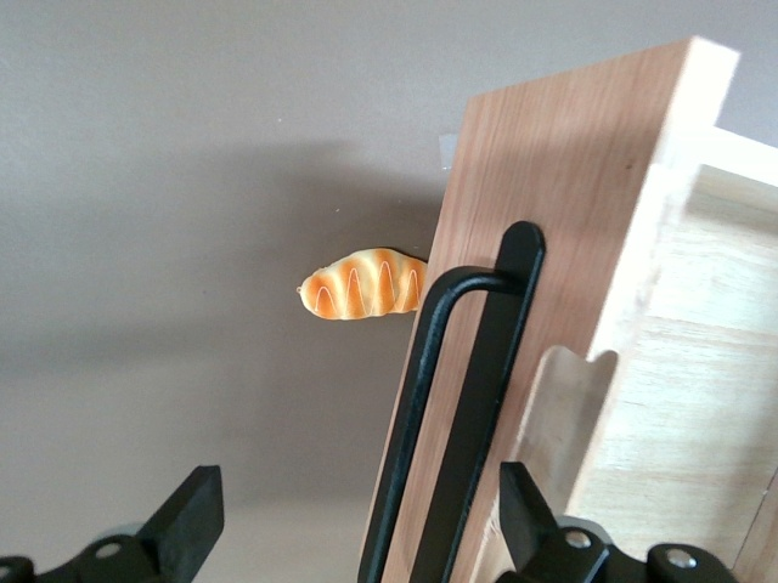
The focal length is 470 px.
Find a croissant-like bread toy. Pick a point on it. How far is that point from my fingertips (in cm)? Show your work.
Where the fingertips would meet: pixel (357, 449), depth ≈ 16.3 cm
Croissant-like bread toy: pixel (373, 282), depth ≈ 40.8 cm
Ahead = object depth − fingertip depth = 40.8 − 16.3 = 24.5 cm
Right of the fingertips ≈ -0.4 cm
Down from the fingertips ≈ -6.6 cm
Total distance = √(ahead² + right² + down²) = √(24.5² + (-0.4)² + (-6.6)²) = 25.4 cm
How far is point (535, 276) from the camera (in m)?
0.167
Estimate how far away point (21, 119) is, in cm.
34.5
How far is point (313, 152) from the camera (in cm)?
40.2
